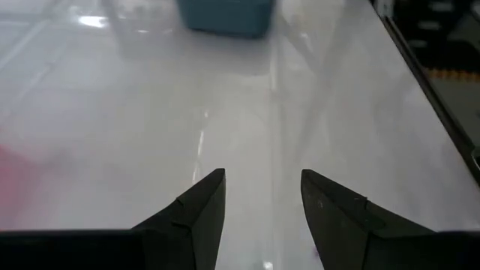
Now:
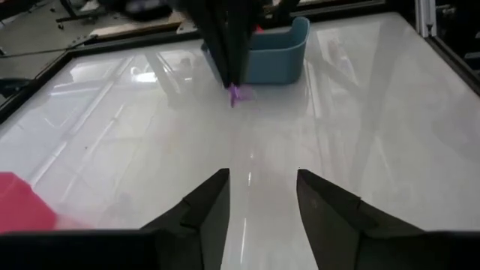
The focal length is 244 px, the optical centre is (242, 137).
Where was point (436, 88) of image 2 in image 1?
[385, 64]
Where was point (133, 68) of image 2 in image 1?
[75, 7]
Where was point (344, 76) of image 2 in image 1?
[306, 43]
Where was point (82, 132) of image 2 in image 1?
[6, 73]
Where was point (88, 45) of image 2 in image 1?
out of view
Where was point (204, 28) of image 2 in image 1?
moved
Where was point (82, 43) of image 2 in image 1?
out of view
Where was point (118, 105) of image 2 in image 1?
[55, 46]
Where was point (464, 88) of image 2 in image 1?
[407, 67]
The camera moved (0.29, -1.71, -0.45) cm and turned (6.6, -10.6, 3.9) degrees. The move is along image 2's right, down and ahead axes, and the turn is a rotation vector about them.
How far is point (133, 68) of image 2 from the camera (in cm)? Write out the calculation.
In image 1: (75, 7)
Lens distortion: small
With the camera's turn undone = (75, 7) rotated by (-6.6, 10.6, -3.9) degrees = (134, 60)
Parallax in y = 60 − 68 = -8 px, too small to triangulate
Depth ≈ 48.4 cm
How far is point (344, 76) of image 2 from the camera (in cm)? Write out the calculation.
In image 1: (306, 43)
Lens distortion: small
With the camera's turn undone = (306, 43) rotated by (-6.6, 10.6, -3.9) degrees = (348, 63)
Parallax in y = 63 − 76 = -13 px
Pixels from centre = 63 − 137 = -74 px
Depth = (focal length × move down − pixels from centre × move ahead) / parallax = (244 × (-1.71) − (-74) × (-0.45)) / (-13) = (-417.24 − 33.3) / (-13) = -450.54 / (-13) = 34.7 cm
